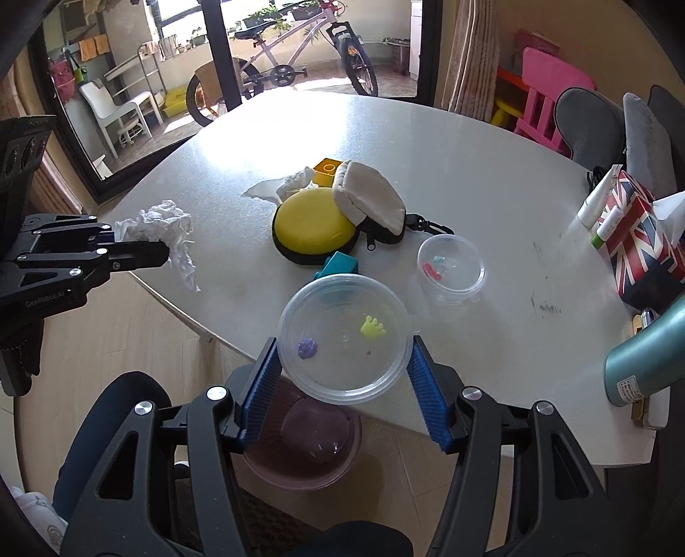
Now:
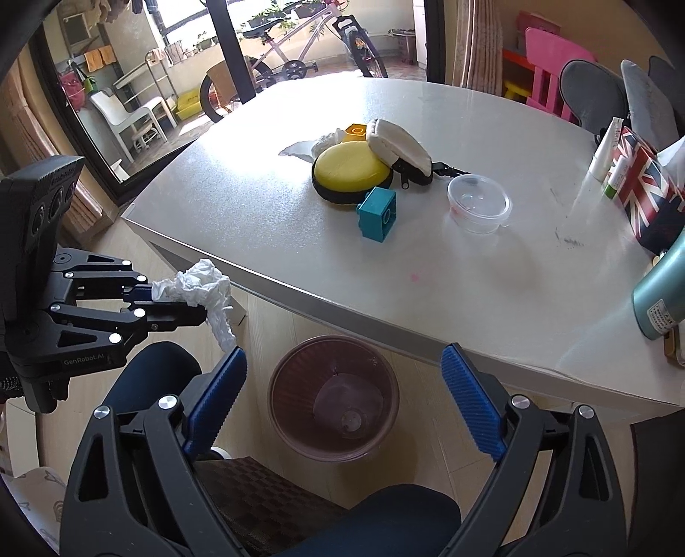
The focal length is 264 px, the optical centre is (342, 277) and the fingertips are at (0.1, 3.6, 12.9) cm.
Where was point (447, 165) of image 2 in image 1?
[422, 217]
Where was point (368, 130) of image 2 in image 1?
[336, 179]
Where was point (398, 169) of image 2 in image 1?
[364, 229]
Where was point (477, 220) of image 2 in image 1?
[445, 292]
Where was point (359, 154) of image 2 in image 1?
[323, 208]
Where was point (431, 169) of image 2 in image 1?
[403, 224]
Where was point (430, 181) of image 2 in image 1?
[401, 239]
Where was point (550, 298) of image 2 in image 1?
[515, 373]
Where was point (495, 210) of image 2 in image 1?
[467, 282]
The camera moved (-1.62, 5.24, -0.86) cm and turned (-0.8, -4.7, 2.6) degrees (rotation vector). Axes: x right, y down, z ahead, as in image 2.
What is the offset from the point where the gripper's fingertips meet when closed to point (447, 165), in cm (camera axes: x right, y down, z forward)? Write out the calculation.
In image 1: (422, 217)
Lens distortion: too large to triangulate
Depth: about 24.7 cm
Right of the camera: about 11.2 cm
Down from the camera: about -11.9 cm
From the fingertips = (right, down, depth) - fingertips = (11.2, -11.9, 24.7) - (0.1, 3.6, 12.9) = (11.1, -15.5, 11.8) cm
Would closing now pinch that exact spot? no
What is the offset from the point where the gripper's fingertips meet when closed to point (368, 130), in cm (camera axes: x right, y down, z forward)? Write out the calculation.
In image 1: (336, 179)
Lens distortion: too large to triangulate
Depth: about 21.8 cm
Right of the camera: about 2.4 cm
Down from the camera: about -13.7 cm
From the fingertips = (right, down, depth) - fingertips = (2.4, -13.7, 21.8) - (0.1, 3.6, 12.9) = (2.3, -17.3, 8.9) cm
Would closing now pinch that exact spot? no
